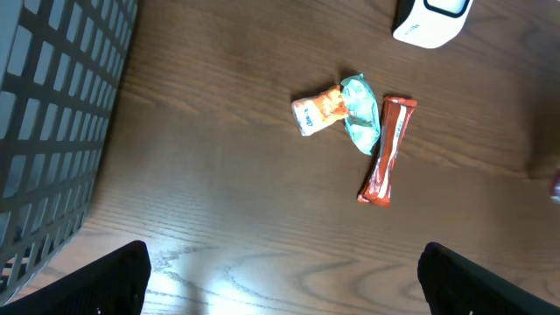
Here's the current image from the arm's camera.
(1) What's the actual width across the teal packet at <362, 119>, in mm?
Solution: Probably around 43mm.
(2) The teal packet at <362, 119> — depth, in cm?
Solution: Maybe 41.1cm.
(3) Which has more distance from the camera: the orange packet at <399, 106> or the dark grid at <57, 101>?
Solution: The orange packet is farther.
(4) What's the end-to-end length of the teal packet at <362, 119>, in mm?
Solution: Best guess, 114mm.
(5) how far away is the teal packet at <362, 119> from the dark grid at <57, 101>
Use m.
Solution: Somewhere around 0.348m.
